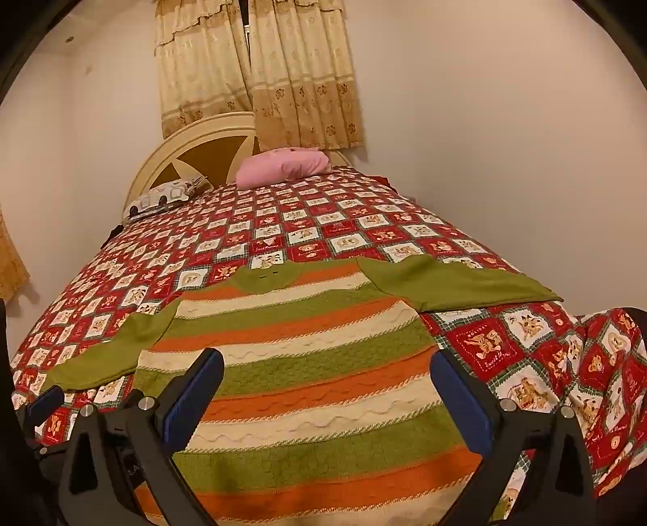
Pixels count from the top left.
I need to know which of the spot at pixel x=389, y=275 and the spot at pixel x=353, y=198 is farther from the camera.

spot at pixel x=353, y=198

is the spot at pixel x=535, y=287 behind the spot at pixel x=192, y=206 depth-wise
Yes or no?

no

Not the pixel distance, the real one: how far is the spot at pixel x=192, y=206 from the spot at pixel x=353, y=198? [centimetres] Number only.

92.9

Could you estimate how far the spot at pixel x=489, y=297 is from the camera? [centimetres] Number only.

34.2

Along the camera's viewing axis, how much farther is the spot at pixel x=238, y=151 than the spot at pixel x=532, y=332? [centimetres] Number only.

129.0

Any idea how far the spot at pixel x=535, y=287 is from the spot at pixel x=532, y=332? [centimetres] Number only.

15.9

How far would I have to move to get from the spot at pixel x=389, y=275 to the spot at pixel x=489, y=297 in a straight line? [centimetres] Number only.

17.7

